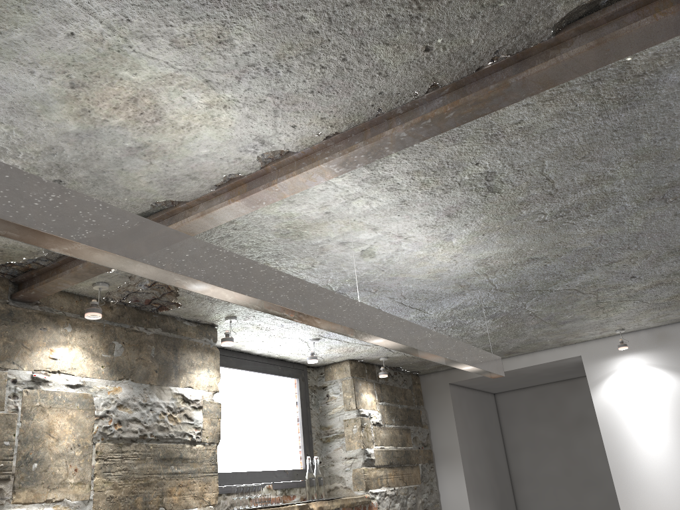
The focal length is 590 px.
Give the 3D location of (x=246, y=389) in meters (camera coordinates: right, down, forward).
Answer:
(-0.69, 0.99, 4.35)

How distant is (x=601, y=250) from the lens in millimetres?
3100

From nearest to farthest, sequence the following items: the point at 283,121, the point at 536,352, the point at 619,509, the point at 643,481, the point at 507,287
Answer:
1. the point at 283,121
2. the point at 507,287
3. the point at 643,481
4. the point at 536,352
5. the point at 619,509

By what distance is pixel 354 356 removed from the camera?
4929 millimetres

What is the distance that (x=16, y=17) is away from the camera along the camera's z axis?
51.1 inches

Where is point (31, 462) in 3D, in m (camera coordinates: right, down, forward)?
(-1.31, 0.88, 2.50)

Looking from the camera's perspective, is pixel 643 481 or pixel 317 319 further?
pixel 643 481

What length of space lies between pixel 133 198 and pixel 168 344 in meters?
1.44

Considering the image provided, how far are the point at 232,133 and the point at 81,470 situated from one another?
71.7 inches

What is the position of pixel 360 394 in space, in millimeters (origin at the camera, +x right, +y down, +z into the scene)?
(176, 1168, 4943)

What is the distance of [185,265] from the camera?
4.66 feet

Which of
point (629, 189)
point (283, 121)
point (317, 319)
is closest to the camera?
point (283, 121)

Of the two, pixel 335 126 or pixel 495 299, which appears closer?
pixel 335 126

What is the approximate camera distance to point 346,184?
7.07ft

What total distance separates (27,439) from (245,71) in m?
1.93

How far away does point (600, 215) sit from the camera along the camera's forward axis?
2658 millimetres

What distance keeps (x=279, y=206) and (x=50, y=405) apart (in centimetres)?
142

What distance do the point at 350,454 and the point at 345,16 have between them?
4.01 metres

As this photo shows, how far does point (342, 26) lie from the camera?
1424 mm

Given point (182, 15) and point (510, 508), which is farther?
point (510, 508)

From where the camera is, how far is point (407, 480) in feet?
17.0

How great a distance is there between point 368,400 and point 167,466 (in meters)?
2.25

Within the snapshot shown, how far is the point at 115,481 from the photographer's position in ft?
9.18
